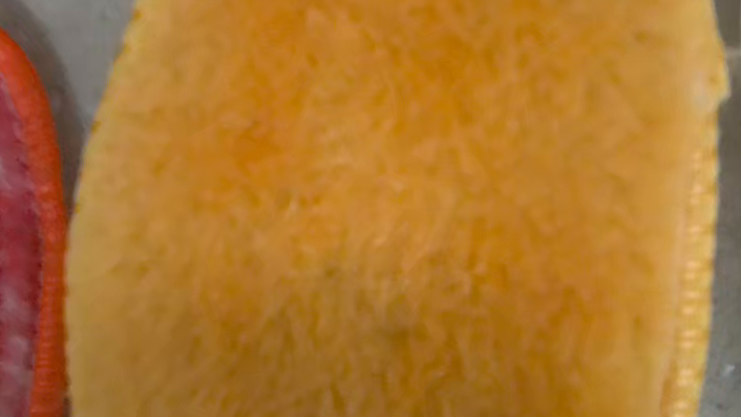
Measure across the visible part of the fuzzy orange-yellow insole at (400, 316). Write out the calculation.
Actual size ≈ 7.6 cm
Edges: (68, 291), (707, 340)
Size in pixels = √((707 - 68)² + (340 - 291)²) = 641 px
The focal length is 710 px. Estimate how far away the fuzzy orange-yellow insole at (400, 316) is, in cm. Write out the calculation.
Depth = focal length × actual size / size in pixels = 710 × 7.6 / 641 = 8.4 cm
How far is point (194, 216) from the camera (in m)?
0.082
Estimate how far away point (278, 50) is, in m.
0.081
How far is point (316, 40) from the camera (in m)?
0.081
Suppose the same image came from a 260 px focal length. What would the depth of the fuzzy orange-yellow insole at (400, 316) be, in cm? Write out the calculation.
Depth = focal length × actual size / size in pixels = 260 × 7.6 / 641 = 3.1 cm
